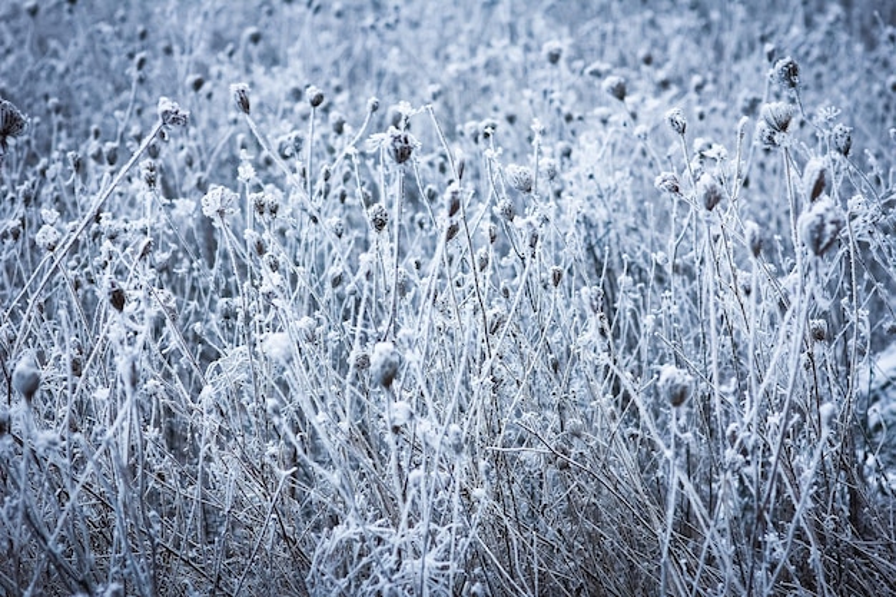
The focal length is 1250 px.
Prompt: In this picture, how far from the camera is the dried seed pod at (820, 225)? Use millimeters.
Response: 801

